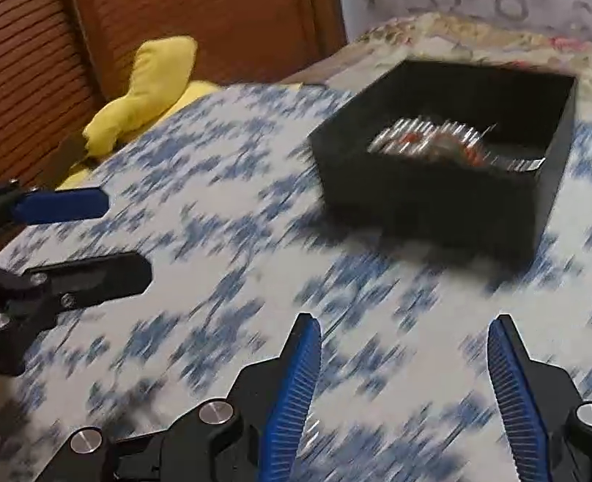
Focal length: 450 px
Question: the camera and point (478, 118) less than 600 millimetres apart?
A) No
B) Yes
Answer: B

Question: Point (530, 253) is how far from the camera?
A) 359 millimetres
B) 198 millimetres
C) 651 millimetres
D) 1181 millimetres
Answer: B

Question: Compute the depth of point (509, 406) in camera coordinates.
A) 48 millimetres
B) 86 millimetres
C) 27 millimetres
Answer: B

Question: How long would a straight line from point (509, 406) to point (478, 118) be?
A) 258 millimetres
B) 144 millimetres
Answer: A

